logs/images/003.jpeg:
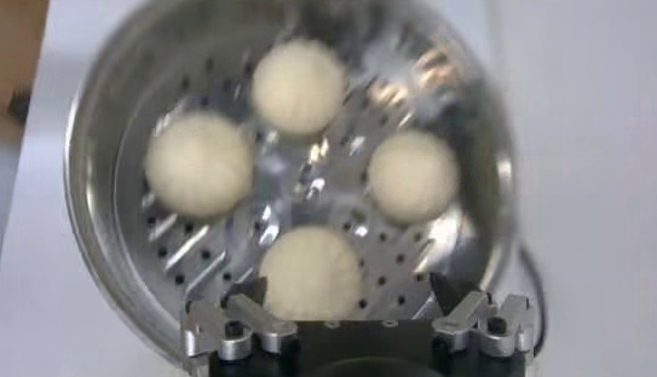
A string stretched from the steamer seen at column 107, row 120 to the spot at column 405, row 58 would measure 234 millimetres.
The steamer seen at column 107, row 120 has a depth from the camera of 266 millimetres.
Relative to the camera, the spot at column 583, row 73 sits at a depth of 581 millimetres.
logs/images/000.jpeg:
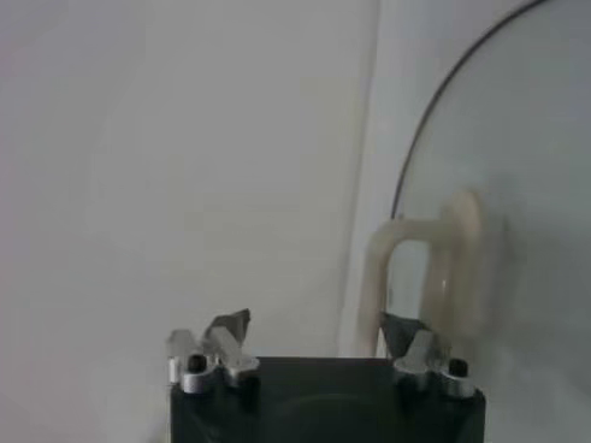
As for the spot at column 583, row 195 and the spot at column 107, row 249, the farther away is the spot at column 107, row 249.
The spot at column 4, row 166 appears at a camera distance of 397 millimetres.
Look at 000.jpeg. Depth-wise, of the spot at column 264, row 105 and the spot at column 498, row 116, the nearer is the spot at column 498, row 116.
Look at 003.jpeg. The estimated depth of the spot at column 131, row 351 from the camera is 398 millimetres.
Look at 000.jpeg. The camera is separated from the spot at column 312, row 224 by 451 millimetres.
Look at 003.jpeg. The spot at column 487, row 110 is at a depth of 311 millimetres.
